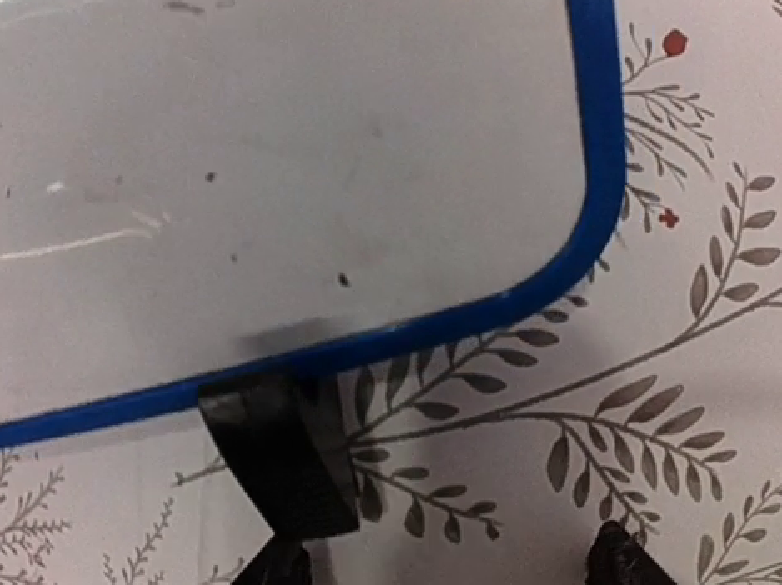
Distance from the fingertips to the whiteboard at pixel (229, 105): 0.08 m.
